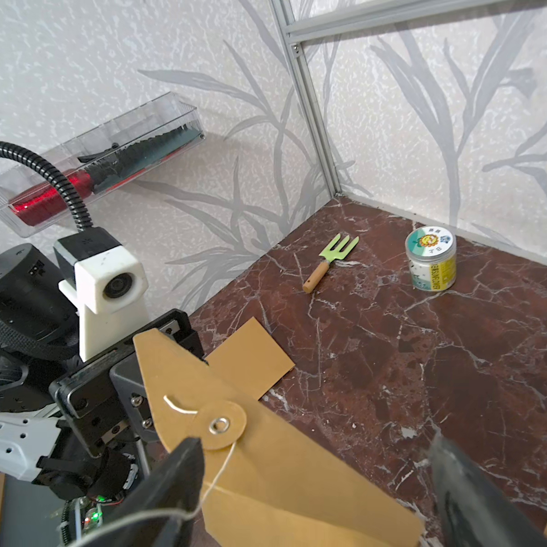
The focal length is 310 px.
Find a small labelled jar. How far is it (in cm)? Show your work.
Position in the image: (431, 245)
Edges: (409, 258), (455, 258)
Span in the image = 455 - 409 = 46 px
Physical span ≈ 7.7 cm
Distance from the camera = focal length · physical span / span in the image = 310 · 7.7 / 46 = 51.9 cm
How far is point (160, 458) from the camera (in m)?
0.530
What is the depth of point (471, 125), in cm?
54.2
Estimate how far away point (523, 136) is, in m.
0.490
